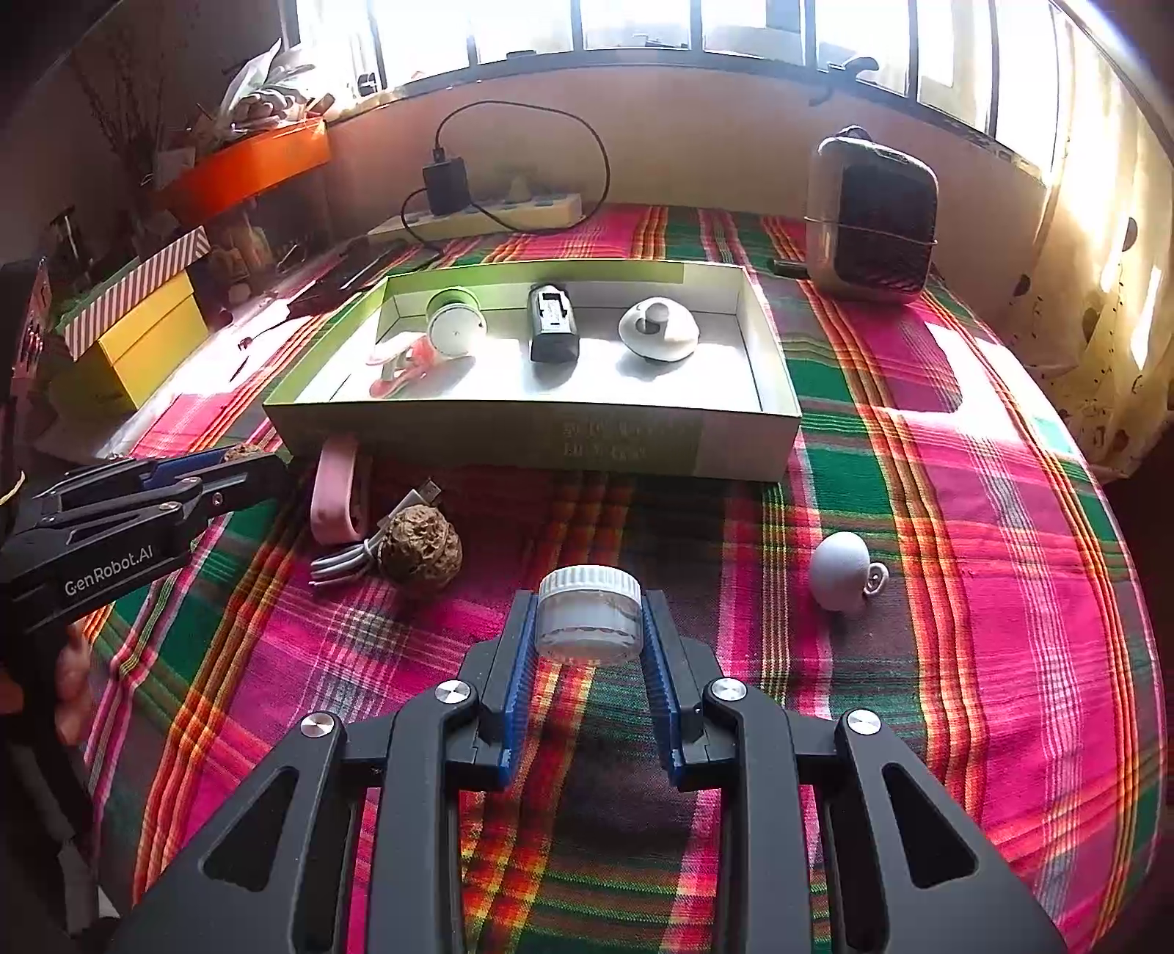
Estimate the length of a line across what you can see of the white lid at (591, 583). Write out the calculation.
Real span ≈ 2.6 cm
Edge pixels: (540, 583), (639, 584)
Apparent span = sqrt((639 - 540)^2 + (584 - 583)^2) = 99 px
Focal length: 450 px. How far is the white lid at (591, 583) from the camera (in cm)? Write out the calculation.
Distance = focal length * real span / apparent span = 450 * 2.6 / 99 = 11.8 cm
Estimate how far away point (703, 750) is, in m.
0.067
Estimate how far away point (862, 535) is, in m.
0.154
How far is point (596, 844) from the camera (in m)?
0.095
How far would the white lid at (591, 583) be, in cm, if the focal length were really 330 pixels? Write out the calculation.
Distance = focal length * real span / apparent span = 330 * 2.6 / 99 = 8.7 cm
